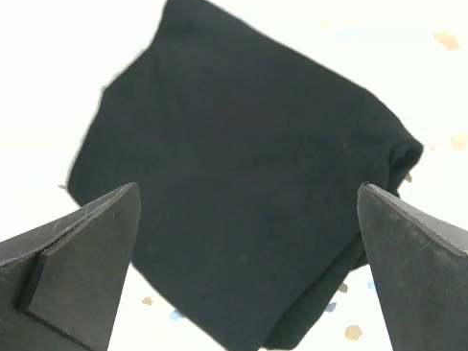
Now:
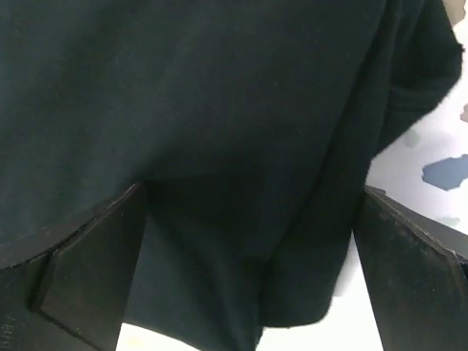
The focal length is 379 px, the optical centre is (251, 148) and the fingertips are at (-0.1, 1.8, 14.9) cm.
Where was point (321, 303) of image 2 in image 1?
[298, 335]
